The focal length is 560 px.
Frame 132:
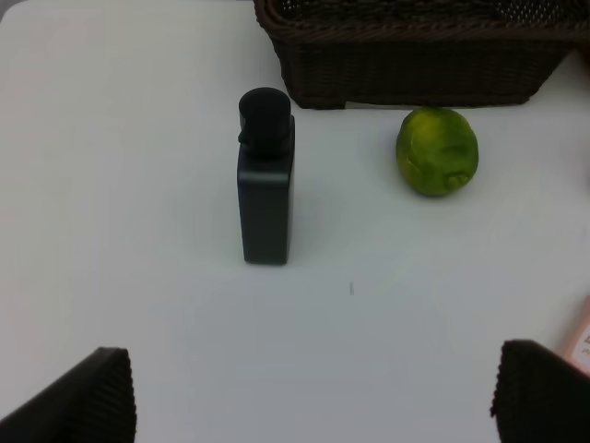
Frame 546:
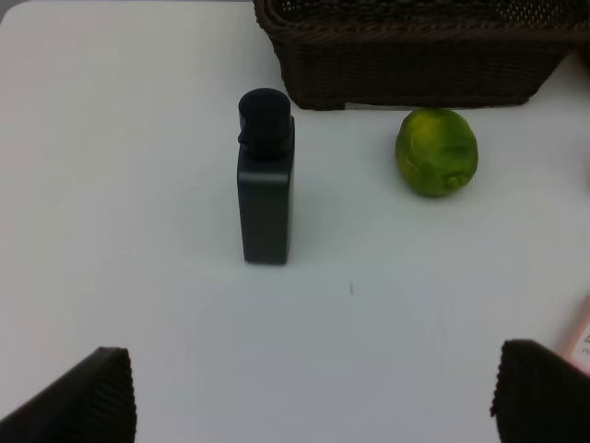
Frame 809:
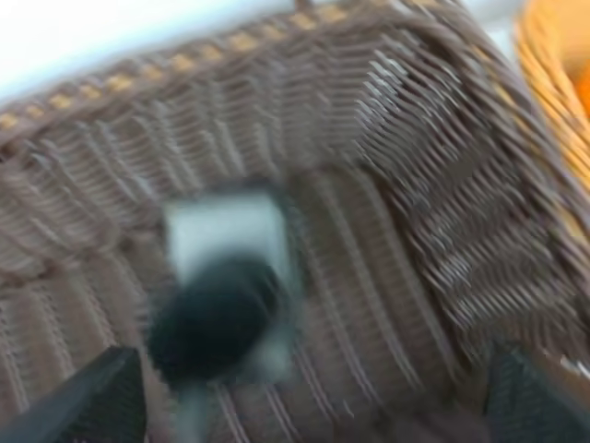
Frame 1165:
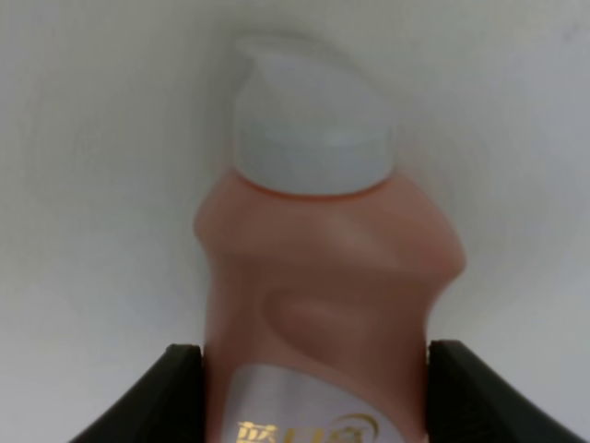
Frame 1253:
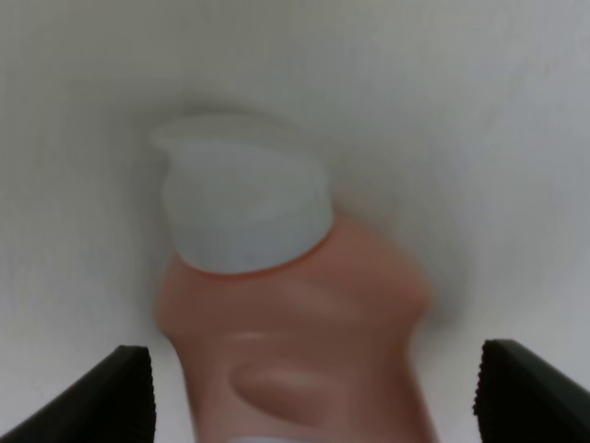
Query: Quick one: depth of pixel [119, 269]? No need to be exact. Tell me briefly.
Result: Approximately 0.11 m.
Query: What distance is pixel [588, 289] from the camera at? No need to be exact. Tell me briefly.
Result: 0.12 m or so.
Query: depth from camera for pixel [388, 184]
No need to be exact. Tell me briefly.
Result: Its depth is about 0.11 m.
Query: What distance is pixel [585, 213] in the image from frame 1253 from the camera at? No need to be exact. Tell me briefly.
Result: I'd say 0.11 m.
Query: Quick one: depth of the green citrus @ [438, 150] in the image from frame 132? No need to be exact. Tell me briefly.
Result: It's about 0.45 m away.
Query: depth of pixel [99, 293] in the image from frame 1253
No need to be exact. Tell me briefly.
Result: It's roughly 0.11 m from the lens.
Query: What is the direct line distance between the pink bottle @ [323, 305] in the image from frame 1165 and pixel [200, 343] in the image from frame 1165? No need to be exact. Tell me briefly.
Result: 0.04 m or so.
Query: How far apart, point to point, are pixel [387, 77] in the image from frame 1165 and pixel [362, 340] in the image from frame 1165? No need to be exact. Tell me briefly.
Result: I'd say 0.05 m.
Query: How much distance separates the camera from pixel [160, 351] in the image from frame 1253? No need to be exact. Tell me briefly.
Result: Approximately 0.12 m.
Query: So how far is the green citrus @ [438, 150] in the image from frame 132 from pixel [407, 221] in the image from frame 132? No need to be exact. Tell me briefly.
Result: roughly 0.06 m
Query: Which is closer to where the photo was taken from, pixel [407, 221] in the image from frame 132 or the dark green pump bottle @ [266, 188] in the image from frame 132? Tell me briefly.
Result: That's the dark green pump bottle @ [266, 188] in the image from frame 132.
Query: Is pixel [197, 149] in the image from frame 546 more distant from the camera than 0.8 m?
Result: No.
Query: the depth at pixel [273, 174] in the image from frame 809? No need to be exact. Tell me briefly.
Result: Approximately 0.28 m.
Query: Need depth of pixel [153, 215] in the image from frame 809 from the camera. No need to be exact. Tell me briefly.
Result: Estimated at 0.28 m.
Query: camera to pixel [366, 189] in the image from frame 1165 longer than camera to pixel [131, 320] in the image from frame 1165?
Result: No.
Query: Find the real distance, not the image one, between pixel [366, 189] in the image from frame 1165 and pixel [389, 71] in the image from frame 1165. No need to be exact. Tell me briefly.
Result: That's roughly 0.02 m.
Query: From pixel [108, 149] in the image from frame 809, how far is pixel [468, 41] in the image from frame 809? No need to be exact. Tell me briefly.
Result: ~0.15 m
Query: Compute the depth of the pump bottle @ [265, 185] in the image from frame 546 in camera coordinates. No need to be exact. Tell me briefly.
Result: It's about 0.35 m away.
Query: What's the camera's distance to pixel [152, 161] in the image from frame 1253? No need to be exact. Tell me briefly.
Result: That's 0.10 m.
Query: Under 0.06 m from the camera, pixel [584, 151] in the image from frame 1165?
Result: No.
